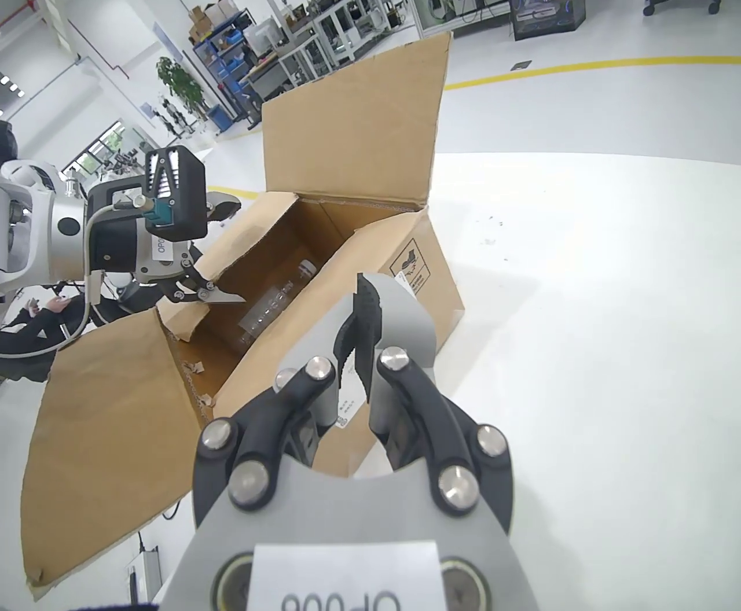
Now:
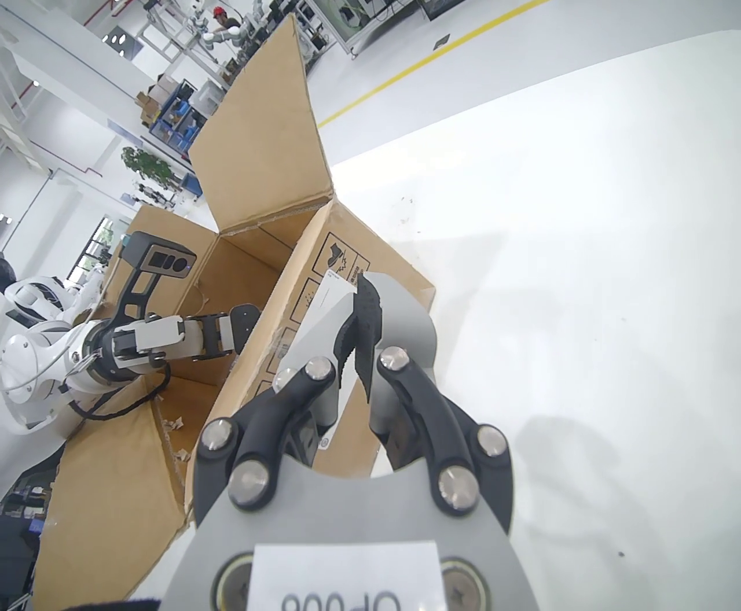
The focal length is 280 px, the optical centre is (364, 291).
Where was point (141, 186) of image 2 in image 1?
[166, 101]
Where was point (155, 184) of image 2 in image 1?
[180, 104]
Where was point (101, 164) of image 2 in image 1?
[131, 66]
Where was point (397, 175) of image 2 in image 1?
[489, 194]
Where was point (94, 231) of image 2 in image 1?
[103, 132]
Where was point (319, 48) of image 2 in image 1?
[392, 26]
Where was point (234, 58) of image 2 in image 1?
[304, 5]
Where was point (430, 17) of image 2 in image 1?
[517, 37]
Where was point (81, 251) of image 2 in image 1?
[84, 147]
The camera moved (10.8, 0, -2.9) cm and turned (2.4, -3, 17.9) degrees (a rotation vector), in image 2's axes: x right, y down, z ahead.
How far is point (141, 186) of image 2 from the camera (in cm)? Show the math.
Same point in image 1: (166, 101)
Lens distortion: too large to triangulate
Depth by eye ≈ 587.1 cm
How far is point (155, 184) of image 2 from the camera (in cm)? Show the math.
Same point in image 1: (180, 104)
Lens distortion: too large to triangulate
Depth by eye ≈ 596.3 cm
